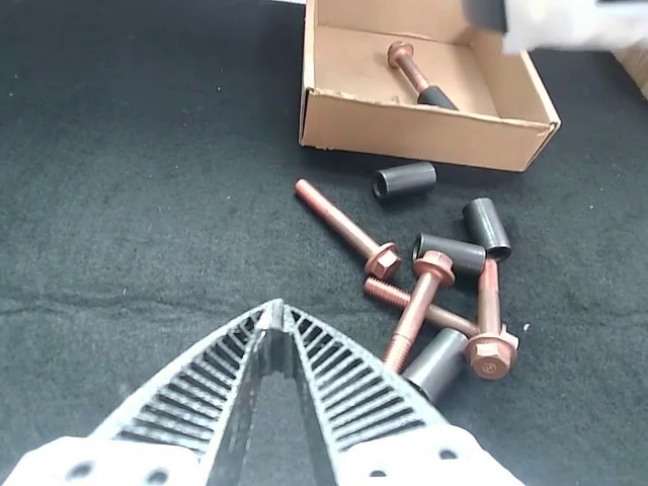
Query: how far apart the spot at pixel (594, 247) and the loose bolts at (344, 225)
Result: 16.9 centimeters.
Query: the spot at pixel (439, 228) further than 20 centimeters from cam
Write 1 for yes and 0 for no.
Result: 1
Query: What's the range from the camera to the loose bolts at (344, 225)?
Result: 27.6 centimeters.
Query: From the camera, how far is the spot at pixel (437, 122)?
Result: 32.9 centimeters.
